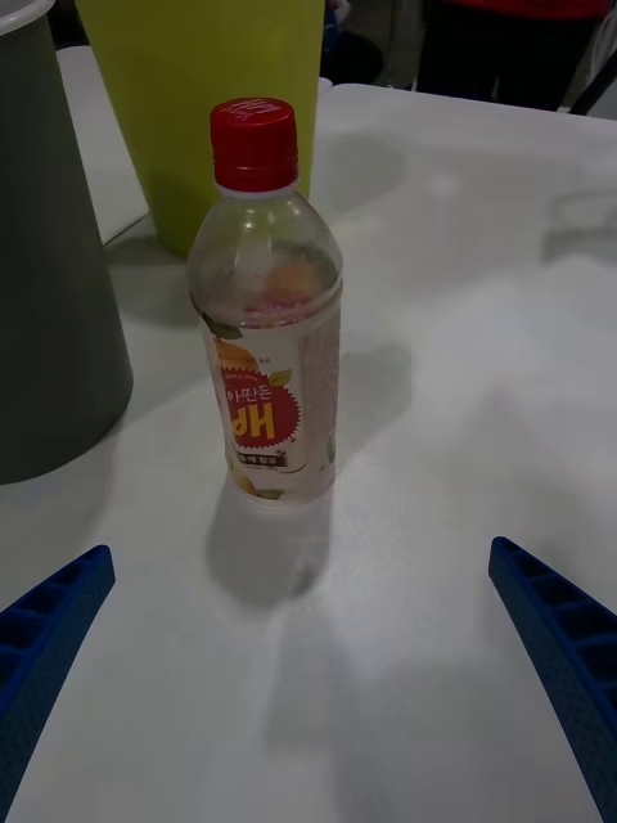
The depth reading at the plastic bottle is 8 inches.
